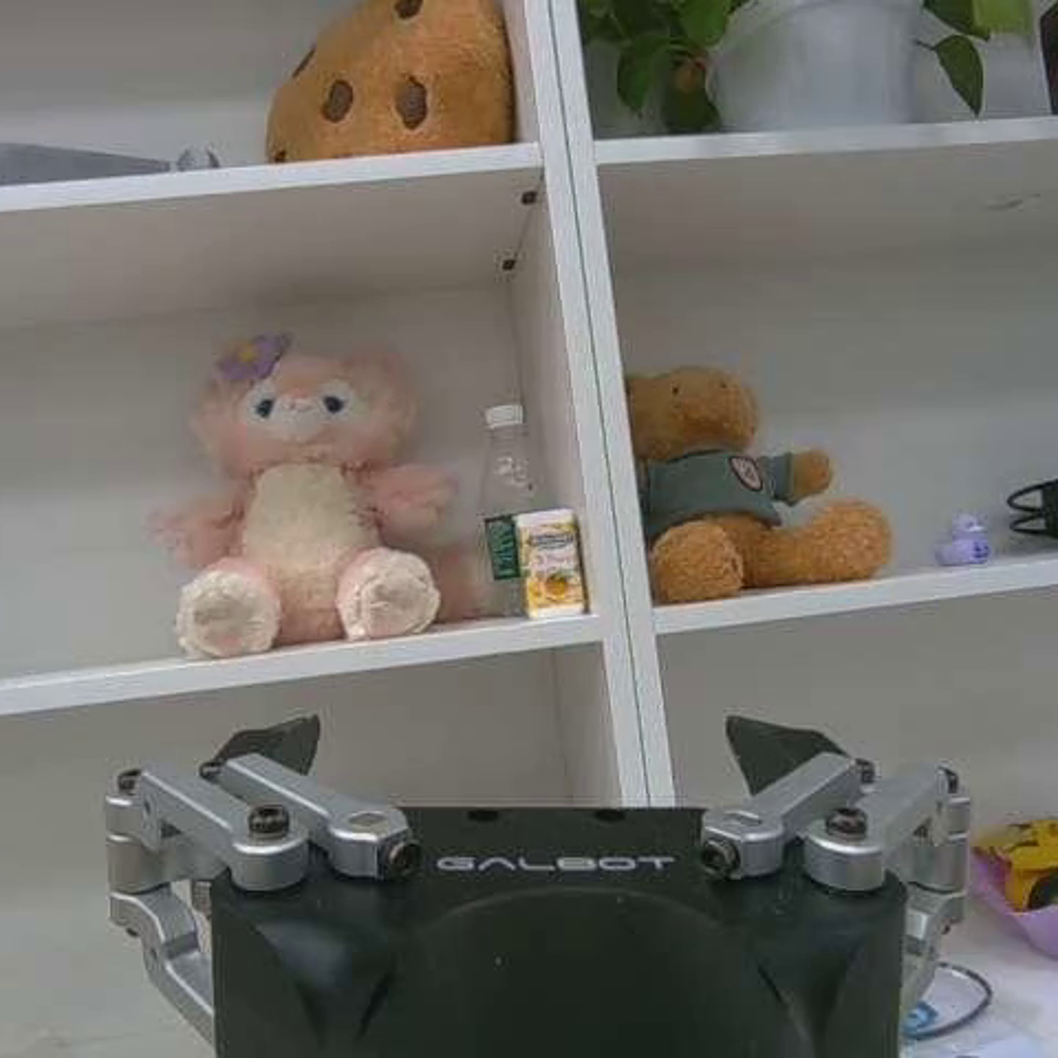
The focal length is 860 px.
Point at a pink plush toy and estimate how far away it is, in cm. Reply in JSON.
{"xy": [305, 430], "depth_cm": 70.8}
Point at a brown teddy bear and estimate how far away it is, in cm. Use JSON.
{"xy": [402, 76], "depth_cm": 69.7}
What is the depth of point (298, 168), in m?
0.61
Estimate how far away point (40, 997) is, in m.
0.78
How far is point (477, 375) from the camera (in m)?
0.85
